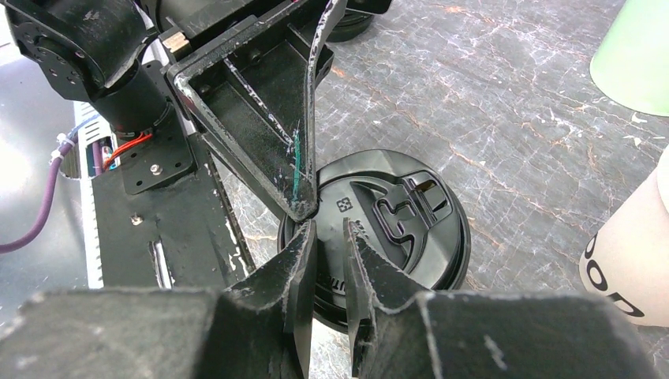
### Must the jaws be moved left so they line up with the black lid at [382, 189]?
no

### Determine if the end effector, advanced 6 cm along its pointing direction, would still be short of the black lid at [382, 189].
no

